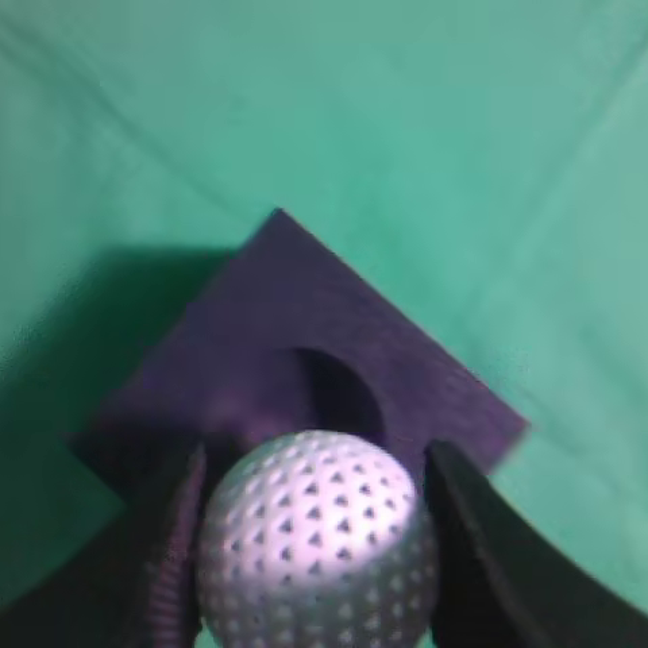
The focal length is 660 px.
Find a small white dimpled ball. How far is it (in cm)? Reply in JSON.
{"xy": [320, 556], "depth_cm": 9.4}
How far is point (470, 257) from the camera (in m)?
0.247
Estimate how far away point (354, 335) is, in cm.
16.0
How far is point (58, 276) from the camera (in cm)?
25.5
